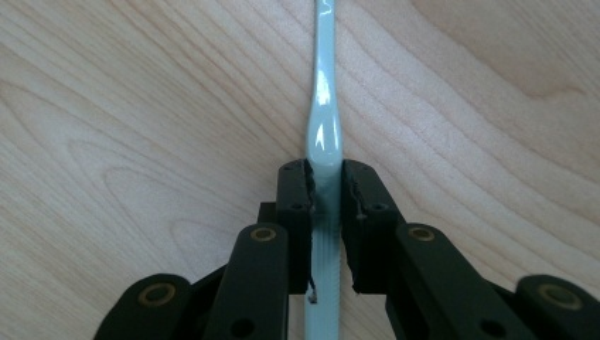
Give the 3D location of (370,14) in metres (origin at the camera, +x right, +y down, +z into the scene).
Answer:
(0.023, -0.051, 0.100)

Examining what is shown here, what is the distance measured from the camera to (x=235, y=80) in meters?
0.103

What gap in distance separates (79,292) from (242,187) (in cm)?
7.3

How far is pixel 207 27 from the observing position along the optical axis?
100 millimetres

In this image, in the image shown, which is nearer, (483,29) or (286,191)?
(286,191)

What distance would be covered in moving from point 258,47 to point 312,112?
0.028 meters

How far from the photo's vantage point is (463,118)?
10.6 centimetres

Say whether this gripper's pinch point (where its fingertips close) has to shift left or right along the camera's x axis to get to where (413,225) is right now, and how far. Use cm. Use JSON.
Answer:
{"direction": "right", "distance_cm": 1.8}

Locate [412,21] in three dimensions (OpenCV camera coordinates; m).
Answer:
(0.037, -0.049, 0.101)

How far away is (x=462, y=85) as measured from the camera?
0.104 m

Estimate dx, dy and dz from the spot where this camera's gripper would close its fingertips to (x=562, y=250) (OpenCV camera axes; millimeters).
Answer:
(89, 23, 2)

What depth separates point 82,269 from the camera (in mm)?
112

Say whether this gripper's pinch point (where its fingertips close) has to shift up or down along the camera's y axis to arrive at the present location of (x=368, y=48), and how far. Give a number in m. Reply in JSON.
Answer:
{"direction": "up", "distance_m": 0.047}

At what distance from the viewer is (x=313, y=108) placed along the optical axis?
0.097 m

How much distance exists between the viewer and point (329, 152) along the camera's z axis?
0.289ft

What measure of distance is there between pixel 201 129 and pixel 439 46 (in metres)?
0.085

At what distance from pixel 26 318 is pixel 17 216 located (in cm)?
3.9

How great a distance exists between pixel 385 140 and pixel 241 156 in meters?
0.050

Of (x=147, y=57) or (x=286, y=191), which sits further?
(x=147, y=57)

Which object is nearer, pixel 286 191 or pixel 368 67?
pixel 286 191

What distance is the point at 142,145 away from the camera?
106 mm

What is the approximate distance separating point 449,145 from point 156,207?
106mm

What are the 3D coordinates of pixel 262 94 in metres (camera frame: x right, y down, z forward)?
(-0.012, -0.025, 0.104)

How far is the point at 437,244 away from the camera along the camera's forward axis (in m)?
0.066

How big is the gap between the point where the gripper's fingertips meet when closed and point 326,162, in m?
0.026
